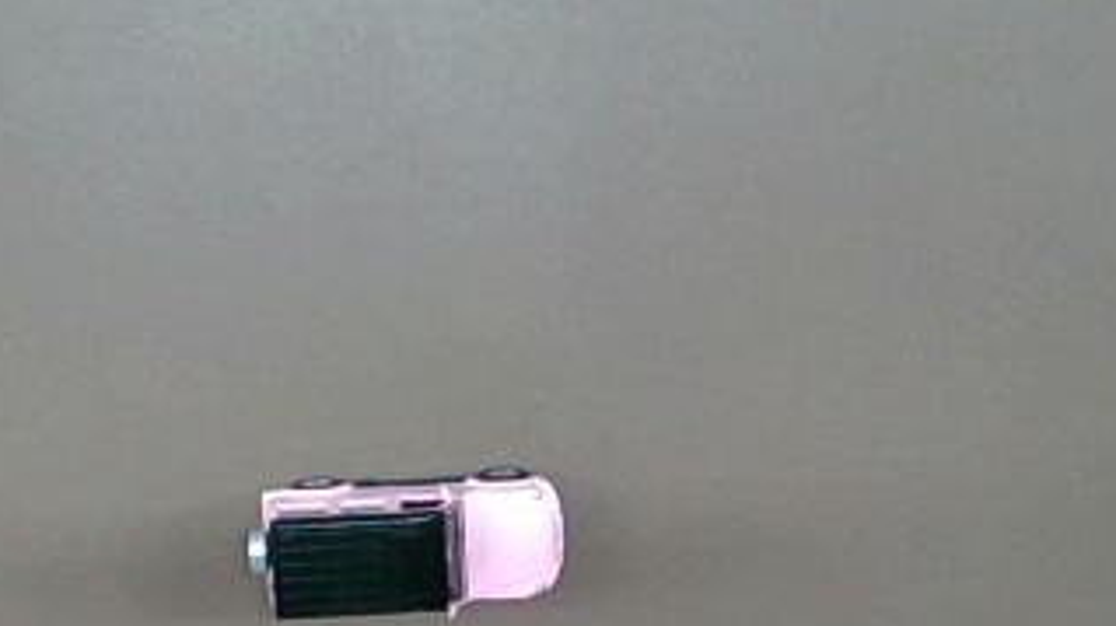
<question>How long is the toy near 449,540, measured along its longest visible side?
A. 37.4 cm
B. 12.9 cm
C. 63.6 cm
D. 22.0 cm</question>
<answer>B</answer>
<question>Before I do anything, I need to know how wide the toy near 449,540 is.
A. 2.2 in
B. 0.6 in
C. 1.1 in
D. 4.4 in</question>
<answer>A</answer>
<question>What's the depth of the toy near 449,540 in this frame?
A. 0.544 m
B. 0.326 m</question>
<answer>A</answer>
